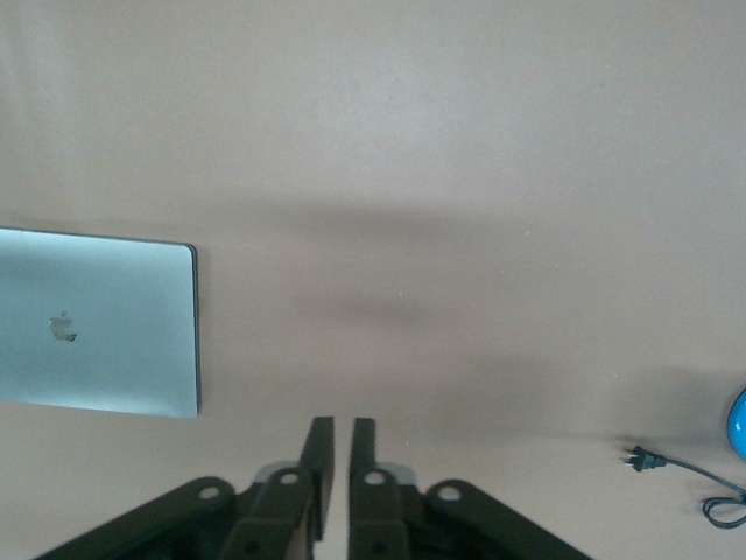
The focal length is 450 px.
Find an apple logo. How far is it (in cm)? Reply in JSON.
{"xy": [61, 326], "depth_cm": 50.9}
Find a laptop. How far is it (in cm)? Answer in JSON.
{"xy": [99, 335], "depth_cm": 51.0}
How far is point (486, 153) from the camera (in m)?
0.456
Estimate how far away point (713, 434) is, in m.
0.534
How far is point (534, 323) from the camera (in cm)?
50.4
